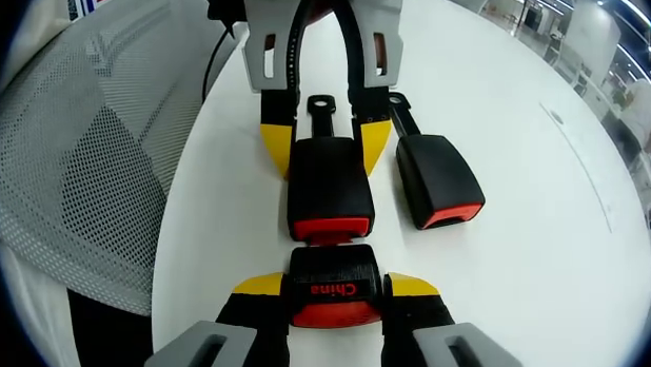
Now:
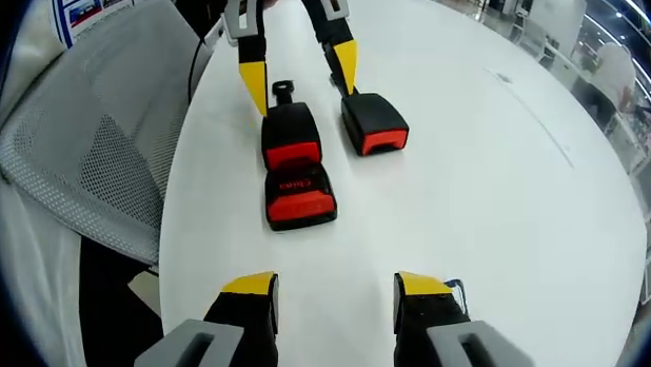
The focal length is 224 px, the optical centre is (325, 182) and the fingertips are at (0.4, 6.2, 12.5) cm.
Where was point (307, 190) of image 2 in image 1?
[349, 300]
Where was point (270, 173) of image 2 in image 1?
[297, 248]
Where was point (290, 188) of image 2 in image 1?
[326, 294]
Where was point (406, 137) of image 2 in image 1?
[478, 210]
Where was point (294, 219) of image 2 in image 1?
[327, 328]
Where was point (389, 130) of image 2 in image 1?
[463, 204]
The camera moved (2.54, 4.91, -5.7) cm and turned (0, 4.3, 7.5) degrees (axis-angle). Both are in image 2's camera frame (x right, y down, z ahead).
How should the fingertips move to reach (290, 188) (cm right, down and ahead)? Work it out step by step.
In image 1: (326, 294)
Lens distortion: small
With the camera's turn undone = (326, 294) rotated by (0, -4.3, -7.5) degrees = (324, 294)
Shift in y = 294 - 188 = 106 px
Pixels from centre = 294 - 182 = 112 px
Depth = (focal length * move down - pixels from centre * move ahead) / shift = (224 * 4.91 - 112 * (-5.7)) / 106 = (1099.84 - (-638.4)) / 106 = 1738.24 / 106 = 16.4 cm
Right of the camera = (x - centre x) * depth / focal length = (290 - 325) * 16.4 / 224 = -2.6 cm
Down from the camera = (y - centre y) * depth / focal length = (188 - 182) * 16.4 / 224 = 0.4 cm
Offset = (right, down, depth) - fingertips = (-2.6, 0.4, 16.4) - (0.4, 6.2, 12.5) = (-3.0, -5.8, 3.9) cm
Between the fingers? no
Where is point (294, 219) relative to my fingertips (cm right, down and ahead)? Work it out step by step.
In image 1: (327, 328)
Lens distortion: too large to triangulate
Estimated depth: about 15.5 cm
Right of the camera = (x - centre x) * depth / focal length = (294 - 325) * 15.5 / 224 = -2.1 cm
Down from the camera = (y - centre y) * depth / focal length = (219 - 182) * 15.5 / 224 = 2.6 cm
Offset = (right, down, depth) - fingertips = (-2.1, 2.6, 15.5) - (0.4, 6.2, 12.5) = (-2.5, -3.6, 3.0) cm
Between the fingers? no
